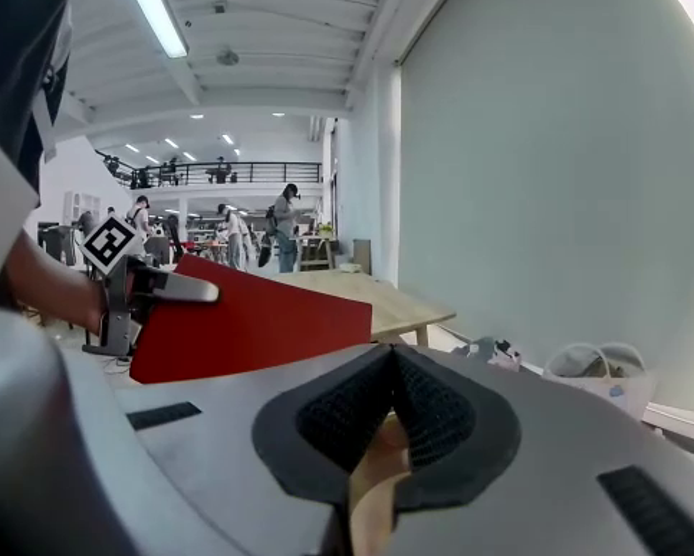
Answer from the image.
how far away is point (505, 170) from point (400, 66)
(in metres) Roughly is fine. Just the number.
1.55
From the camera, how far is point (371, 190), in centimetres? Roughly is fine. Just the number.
174
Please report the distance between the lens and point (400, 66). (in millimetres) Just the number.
1290
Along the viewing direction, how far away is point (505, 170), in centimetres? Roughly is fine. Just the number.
65
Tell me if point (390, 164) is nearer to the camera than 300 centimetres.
Yep
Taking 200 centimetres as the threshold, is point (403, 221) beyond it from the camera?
Nope
